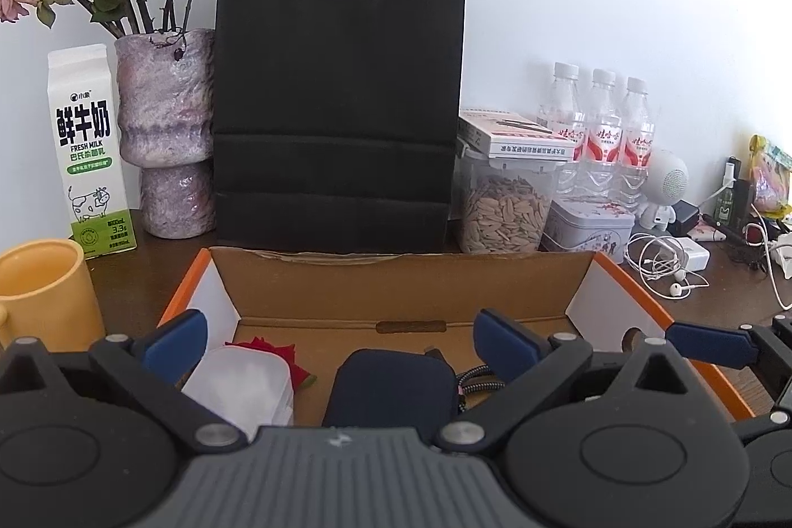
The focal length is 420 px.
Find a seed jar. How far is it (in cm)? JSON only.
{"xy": [502, 207], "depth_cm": 43.0}
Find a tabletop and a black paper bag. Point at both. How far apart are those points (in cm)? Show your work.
Tabletop: pixel (136, 272), depth ≈ 39.8 cm
Black paper bag: pixel (340, 97), depth ≈ 40.8 cm
Gap across the image ≈ 27.7 cm
Depth gap = 40.8 − 39.8 = 1.0 cm
Straight-line distance = √(gap across the image² + depth gap²) = √(27.7² + 1.0²) = 27.7 cm
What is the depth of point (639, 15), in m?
0.439
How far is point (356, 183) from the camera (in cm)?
43.7
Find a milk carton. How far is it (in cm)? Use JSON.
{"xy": [88, 148], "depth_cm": 37.9}
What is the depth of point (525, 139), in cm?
36.5
